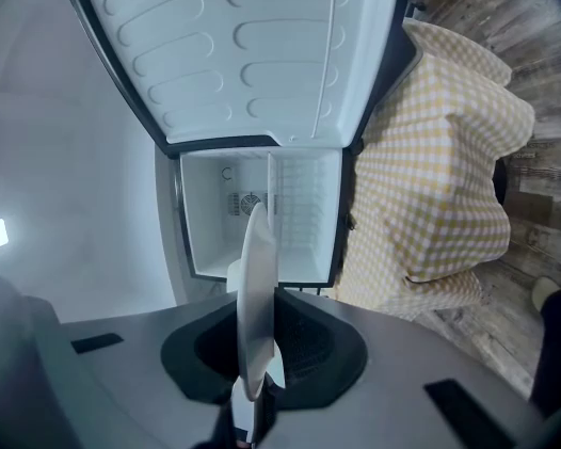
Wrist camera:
What's the distance to the spot at pixel column 180, row 284 from the camera position? Reply in plain English.
Measured from the camera, the spot at pixel column 180, row 284 is 1.687 metres away.
whats closer to the camera the spot at pixel column 313, row 249 or the spot at pixel column 330, row 215
Reply in plain English.
In the comparison between the spot at pixel column 313, row 249 and the spot at pixel column 330, row 215, the closer to the camera is the spot at pixel column 330, row 215.
Distance of the spot at pixel column 148, row 243 from the lens? Reply in plain English.
From the lens, the spot at pixel column 148, row 243 is about 1.443 metres away.
Along the viewing direction, how far away is the plate at pixel column 253, row 306? Reply in plain English.
The picture puts the plate at pixel column 253, row 306 at a depth of 0.091 metres.
Estimate the real-world distance between the spot at pixel column 148, row 243 and the plate at pixel column 253, row 306. Reply in plain English.
The distance of the spot at pixel column 148, row 243 from the plate at pixel column 253, row 306 is about 1.960 metres.
